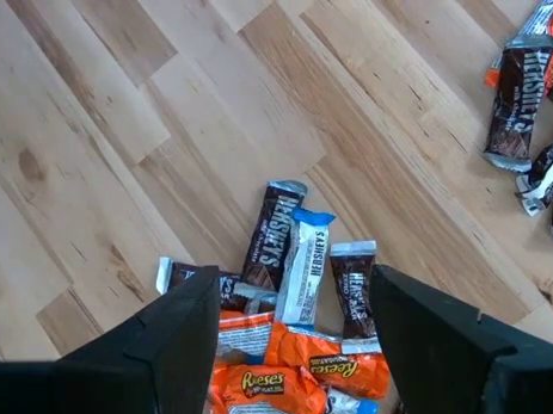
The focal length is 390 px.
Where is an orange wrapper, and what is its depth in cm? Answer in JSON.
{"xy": [356, 371], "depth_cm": 25.8}
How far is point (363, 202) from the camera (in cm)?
27.8
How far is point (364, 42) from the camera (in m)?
0.285
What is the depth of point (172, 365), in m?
0.066
